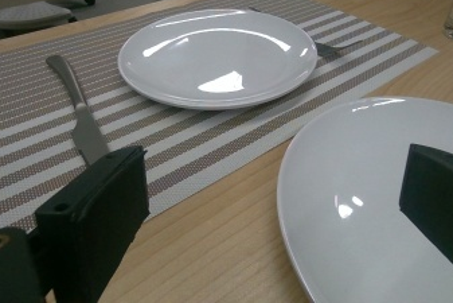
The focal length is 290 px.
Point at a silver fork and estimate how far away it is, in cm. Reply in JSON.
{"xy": [325, 50], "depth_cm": 33.2}
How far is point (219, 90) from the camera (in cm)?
27.3
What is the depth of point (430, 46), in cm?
34.3
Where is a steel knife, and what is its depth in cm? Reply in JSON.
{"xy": [88, 138], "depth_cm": 22.6}
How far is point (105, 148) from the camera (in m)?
0.22
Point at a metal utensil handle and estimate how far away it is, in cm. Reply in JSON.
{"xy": [57, 62], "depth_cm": 30.1}
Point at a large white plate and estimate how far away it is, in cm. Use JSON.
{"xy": [211, 59], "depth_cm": 31.2}
